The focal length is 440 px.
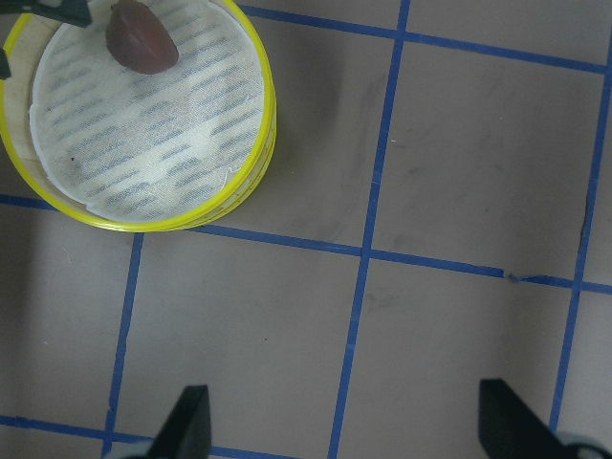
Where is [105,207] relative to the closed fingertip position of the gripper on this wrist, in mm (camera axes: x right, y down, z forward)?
(-186, -76, 216)

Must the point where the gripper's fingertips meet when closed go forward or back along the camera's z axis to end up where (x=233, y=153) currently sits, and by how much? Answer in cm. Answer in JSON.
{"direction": "forward", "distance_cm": 22.5}

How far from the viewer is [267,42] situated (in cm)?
47.0

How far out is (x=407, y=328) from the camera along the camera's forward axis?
478mm

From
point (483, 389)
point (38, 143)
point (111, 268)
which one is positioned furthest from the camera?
point (111, 268)

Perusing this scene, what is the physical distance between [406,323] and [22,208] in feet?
1.404

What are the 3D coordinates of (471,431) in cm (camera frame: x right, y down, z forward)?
(17.5, 22.5, 48.2)

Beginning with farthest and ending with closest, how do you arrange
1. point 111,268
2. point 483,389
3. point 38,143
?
1. point 111,268
2. point 38,143
3. point 483,389

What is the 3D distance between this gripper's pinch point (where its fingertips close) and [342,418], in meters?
0.352

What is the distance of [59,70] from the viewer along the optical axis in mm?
379

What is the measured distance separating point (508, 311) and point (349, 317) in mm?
173

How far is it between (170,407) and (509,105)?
48.7 centimetres

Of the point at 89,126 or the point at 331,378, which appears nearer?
the point at 89,126

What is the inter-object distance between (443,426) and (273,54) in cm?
44.2

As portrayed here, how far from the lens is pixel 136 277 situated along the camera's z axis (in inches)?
18.53

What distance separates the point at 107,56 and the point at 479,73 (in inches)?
14.52

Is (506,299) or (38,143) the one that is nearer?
(38,143)

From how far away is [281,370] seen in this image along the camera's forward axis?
476mm

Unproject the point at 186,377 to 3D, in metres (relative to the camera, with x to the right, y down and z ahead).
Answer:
(-0.134, 0.162, 0.474)

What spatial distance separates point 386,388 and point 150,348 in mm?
258

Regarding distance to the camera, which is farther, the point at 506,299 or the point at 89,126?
the point at 506,299

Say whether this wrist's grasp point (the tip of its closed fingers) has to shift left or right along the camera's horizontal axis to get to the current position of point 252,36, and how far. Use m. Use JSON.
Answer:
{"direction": "left", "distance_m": 0.057}

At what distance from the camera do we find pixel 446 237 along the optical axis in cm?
47.7

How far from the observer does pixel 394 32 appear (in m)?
0.471

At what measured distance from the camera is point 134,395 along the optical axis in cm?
47.3

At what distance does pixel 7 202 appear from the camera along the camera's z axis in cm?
46.6

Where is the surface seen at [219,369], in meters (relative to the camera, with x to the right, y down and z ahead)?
(-0.099, 0.154, 0.474)
